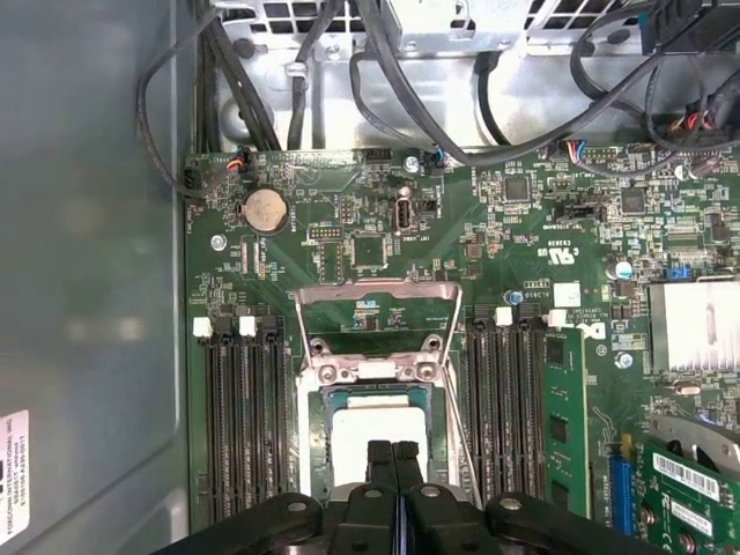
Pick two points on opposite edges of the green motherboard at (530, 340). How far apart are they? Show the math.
True size ≈ 25.2 cm
Edge pixels: (189, 338), (722, 342)
Apparent size = √((722 - 189)² + (342 - 338)²) = 533 px
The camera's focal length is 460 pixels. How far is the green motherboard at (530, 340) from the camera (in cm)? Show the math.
Distance = focal length · true size / apparent size = 460 · 25.2 / 533 = 21.7 cm
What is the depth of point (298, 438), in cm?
21.6
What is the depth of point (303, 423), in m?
0.216
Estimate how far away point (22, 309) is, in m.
0.116
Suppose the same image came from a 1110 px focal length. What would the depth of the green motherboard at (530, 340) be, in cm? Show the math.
Distance = focal length · true size / apparent size = 1110 · 25.2 / 533 = 52.5 cm
